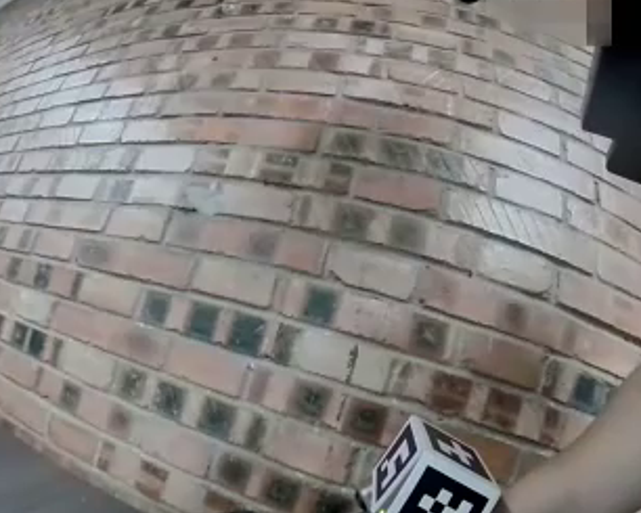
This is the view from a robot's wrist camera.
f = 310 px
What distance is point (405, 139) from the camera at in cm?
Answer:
49.1cm.
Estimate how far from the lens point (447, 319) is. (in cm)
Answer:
39.4cm.
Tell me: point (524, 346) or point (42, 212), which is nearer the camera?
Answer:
Point (524, 346).
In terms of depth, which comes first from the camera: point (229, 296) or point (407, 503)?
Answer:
Point (407, 503).
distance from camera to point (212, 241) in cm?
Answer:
43.7cm.
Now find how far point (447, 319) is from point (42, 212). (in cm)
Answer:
71.6cm.
